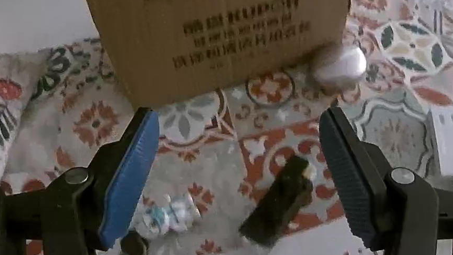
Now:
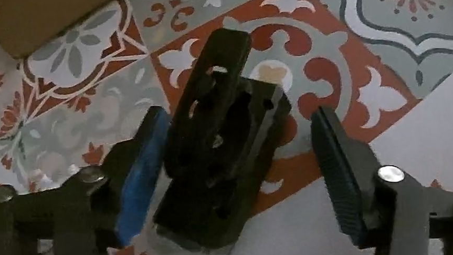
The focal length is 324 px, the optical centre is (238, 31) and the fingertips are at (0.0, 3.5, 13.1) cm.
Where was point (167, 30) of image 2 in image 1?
[250, 125]
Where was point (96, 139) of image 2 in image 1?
[198, 181]
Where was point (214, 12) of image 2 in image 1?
[281, 123]
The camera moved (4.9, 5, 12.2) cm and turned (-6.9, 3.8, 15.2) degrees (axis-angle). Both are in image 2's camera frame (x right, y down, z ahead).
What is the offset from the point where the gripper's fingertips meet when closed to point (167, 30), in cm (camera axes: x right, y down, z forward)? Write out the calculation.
Match in image 1: (250, 125)
Lens distortion: small
Corrected for the turn = (250, 125) rotated by (6.9, -3.8, -15.2) degrees = (247, 81)
Parallax in x = 247 - 167 = 80 px
Pixels from centre = 247 - 238 = 9 px
Depth = (focal length * move right - pixels from centre * move ahead) / parallax = (324 * 4.9 - 9 * 12.2) / 80 = (1587.6 - 109.8) / 80 = 1477.8 / 80 = 18.5 cm
Right of the camera = (x - centre x) * depth / focal length = (167 - 238) * 18.5 / 324 = -4.1 cm
Down from the camera = (y - centre y) * depth / focal length = (30 - 31) * 18.5 / 324 = -0.1 cm
From the fingertips = (right, down, depth) - fingertips = (-4.1, -0.1, 18.5) - (0.0, 3.5, 13.1) = (-4.1, -3.6, 5.4) cm
Between the fingers? no
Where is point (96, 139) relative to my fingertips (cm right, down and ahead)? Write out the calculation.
Match in image 1: (198, 181)
Lens distortion: too large to triangulate
Depth by eye: about 14.2 cm
Right of the camera: about -7.0 cm
Down from the camera: about 5.3 cm
From the fingertips = (right, down, depth) - fingertips = (-7.0, 5.3, 14.2) - (0.0, 3.5, 13.1) = (-7.0, 1.8, 1.1) cm
Between the fingers? no
